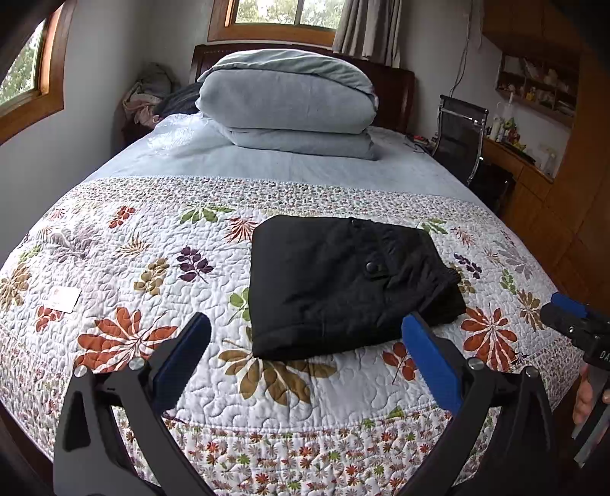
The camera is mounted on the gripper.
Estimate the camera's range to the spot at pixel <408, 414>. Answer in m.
0.242

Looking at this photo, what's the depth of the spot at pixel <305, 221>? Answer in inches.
16.2

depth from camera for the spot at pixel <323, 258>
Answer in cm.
35.9

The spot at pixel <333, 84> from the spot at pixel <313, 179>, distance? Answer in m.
0.446

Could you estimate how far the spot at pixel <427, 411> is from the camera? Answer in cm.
24.3

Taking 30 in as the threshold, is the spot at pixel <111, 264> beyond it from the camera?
no

